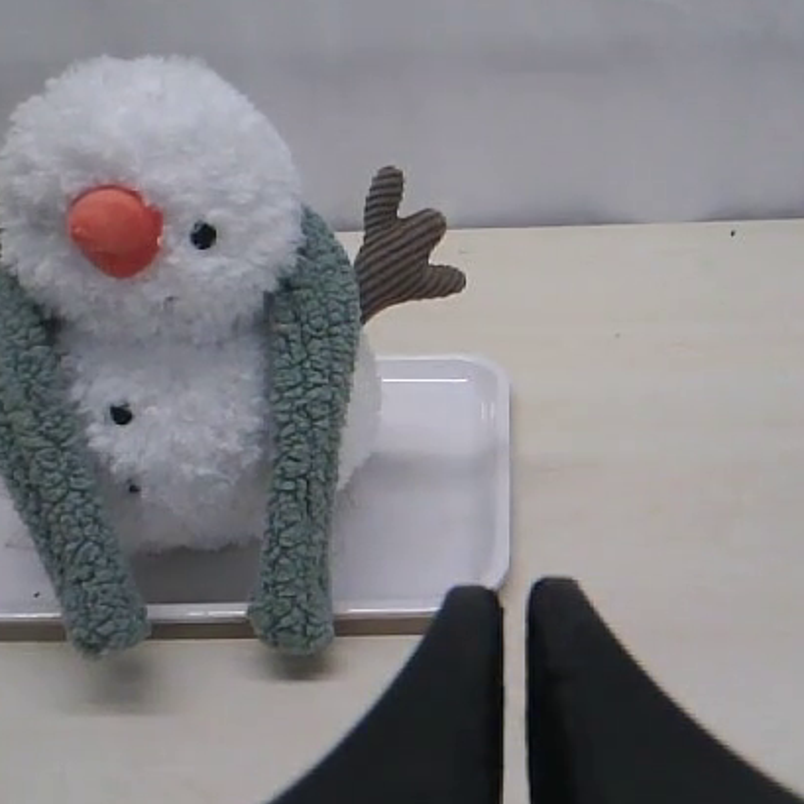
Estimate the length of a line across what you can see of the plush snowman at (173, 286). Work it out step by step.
True size ≈ 18.0 cm
Edges: (172, 57), (176, 547)
Size in pixels = √((176 − 172)² + (547 − 57)²) = 490 px
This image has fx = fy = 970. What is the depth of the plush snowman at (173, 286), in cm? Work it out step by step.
Distance = focal length × true size ÷ size in pixels = 970 × 18.0 ÷ 490 = 35.6 cm
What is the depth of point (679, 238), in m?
0.68
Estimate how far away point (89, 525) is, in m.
0.33
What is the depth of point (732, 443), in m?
0.47
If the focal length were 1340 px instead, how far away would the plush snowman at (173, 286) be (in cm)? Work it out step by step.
Distance = focal length × true size ÷ size in pixels = 1340 × 18.0 ÷ 490 = 49.2 cm
